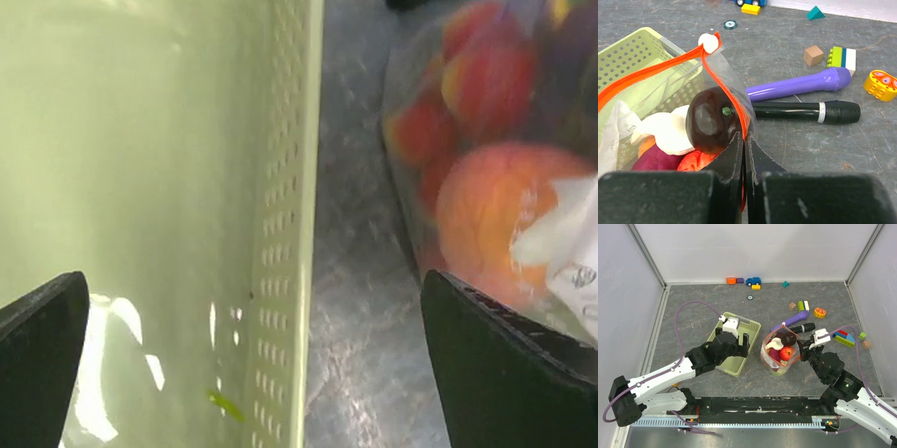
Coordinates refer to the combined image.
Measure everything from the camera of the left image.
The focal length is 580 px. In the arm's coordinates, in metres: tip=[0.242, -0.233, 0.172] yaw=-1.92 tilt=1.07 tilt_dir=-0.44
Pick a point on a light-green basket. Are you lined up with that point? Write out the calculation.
Light-green basket: at (294, 161)
Where the gripper would land, going straight down: (210, 304)
Offset right in the image ≈ 0.029 m
Offset up in the image ≈ 0.057 m
Image right, in the arm's axes = (cos(yaw), sin(yaw)) = (cos(-1.92), sin(-1.92)) = (-0.342, -0.940)
Image up, in the arm's axes = (-sin(yaw), cos(yaw)) = (0.940, -0.342)
Move = offset right × image right + offset up × image up = 0.029 × (-0.342, -0.940) + 0.057 × (0.940, -0.342) = (0.044, -0.047) m
New position = tip + move = (0.242, -0.233) + (0.044, -0.047) = (0.286, -0.280) m
Length of the move = √(0.044² + (-0.047)²) = 0.064 m
Lined up (within 0.02 m)? 0.064 ≥ 0.02, so no
